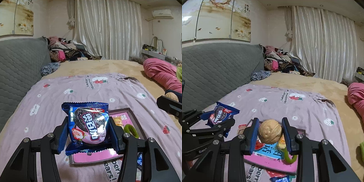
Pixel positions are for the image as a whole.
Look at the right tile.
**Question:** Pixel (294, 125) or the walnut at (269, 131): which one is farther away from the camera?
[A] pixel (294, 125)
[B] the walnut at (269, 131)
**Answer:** A

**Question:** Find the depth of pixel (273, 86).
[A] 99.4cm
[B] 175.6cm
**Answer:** A

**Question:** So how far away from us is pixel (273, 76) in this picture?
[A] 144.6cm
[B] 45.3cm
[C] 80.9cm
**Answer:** A

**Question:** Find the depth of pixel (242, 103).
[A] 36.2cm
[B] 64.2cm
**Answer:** B

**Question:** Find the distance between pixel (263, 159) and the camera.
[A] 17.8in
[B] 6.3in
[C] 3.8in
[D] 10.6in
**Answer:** D

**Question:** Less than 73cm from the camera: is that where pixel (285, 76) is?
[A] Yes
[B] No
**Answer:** B

